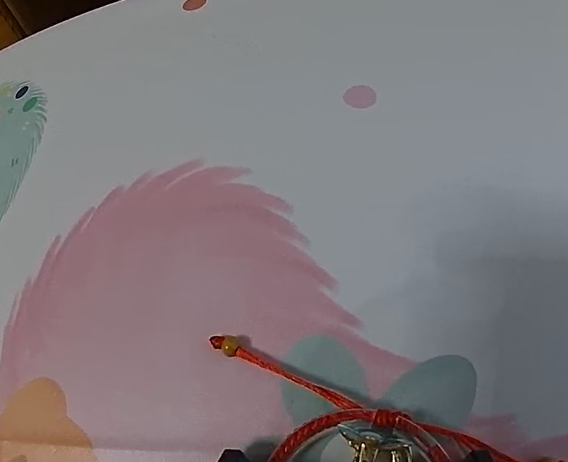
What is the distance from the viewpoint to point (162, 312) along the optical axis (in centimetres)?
14.1

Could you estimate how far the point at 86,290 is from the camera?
150 millimetres

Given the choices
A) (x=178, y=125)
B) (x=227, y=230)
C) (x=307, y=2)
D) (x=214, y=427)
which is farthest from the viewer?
(x=307, y=2)

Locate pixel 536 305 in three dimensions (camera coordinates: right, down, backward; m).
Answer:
(0.079, 0.020, -0.124)

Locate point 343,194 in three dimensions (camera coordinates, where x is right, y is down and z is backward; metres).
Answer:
(0.019, -0.012, -0.150)

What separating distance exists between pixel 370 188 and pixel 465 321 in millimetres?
54

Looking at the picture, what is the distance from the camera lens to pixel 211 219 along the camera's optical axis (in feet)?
0.50

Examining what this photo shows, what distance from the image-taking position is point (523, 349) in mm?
118

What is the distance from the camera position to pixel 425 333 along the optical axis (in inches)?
4.93

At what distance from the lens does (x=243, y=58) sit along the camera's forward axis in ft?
0.61

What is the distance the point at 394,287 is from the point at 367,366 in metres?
0.03

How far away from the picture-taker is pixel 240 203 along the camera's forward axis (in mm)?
154

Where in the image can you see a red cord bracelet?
(280, 373)

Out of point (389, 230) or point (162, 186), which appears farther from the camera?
point (162, 186)

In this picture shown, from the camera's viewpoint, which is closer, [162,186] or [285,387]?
[285,387]

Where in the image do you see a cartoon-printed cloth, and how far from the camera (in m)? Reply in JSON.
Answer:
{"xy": [426, 182], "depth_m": 0.148}

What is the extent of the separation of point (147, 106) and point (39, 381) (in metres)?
0.12

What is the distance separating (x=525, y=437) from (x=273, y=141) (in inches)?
5.14

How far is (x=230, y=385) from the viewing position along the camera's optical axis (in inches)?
5.02
